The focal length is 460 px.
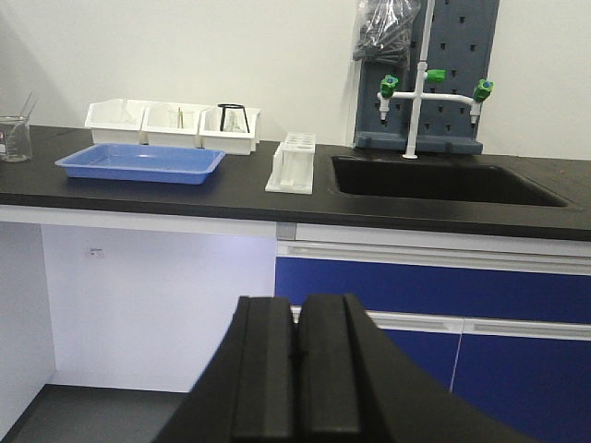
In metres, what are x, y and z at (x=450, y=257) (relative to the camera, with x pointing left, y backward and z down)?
(-0.296, -0.894, 0.090)

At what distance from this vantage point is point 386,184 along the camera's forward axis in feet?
4.496

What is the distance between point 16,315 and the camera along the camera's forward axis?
119.5 cm

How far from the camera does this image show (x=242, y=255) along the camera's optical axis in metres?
1.293

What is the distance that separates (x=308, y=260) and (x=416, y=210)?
23.0 centimetres

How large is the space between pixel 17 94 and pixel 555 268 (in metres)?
1.645

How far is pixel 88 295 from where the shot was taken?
1.343m

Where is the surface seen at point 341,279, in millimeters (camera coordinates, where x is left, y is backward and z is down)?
(-88, -915, 137)

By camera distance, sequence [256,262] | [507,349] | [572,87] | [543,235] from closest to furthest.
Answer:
[543,235] < [507,349] < [256,262] < [572,87]

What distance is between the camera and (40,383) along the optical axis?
4.444 feet

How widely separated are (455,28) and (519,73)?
0.881 feet

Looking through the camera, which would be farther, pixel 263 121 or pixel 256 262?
pixel 263 121

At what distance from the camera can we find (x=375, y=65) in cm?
144.2

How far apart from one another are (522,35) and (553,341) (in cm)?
97.0

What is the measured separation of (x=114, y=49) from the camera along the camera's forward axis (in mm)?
1484

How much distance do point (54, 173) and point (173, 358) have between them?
0.679 metres

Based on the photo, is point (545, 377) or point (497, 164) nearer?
point (545, 377)

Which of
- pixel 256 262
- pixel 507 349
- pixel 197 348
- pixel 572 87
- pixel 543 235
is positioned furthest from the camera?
pixel 572 87

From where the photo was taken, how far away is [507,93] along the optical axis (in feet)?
4.931

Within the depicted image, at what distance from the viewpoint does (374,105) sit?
58.37 inches

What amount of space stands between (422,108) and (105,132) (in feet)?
3.159

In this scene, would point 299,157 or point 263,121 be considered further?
point 263,121

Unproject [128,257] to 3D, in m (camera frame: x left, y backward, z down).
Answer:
(0.473, -1.301, 0.131)
